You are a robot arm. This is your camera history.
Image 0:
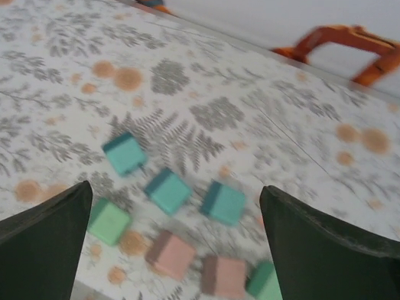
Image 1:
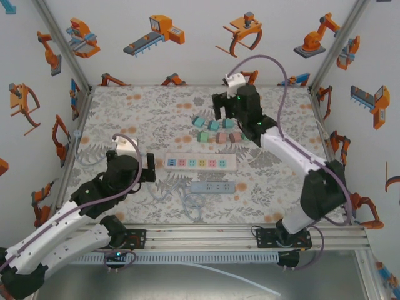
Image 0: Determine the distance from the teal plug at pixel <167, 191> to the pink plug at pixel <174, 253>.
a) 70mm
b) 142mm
a
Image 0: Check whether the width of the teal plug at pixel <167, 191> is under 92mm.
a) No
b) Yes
b
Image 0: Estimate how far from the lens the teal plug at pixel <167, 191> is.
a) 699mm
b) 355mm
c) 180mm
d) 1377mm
b
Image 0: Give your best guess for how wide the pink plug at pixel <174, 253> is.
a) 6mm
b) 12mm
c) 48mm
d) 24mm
c
